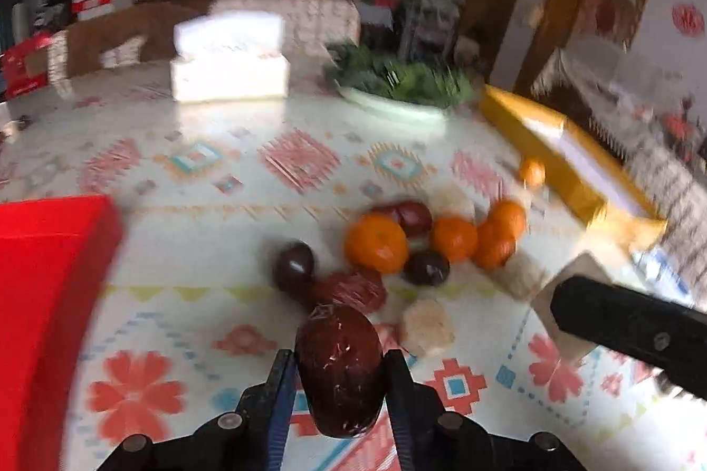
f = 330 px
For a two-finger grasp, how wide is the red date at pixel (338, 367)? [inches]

I'd put it at 1.1 inches.

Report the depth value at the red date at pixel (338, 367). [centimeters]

The red date at pixel (338, 367) sits about 10.2 centimeters away.

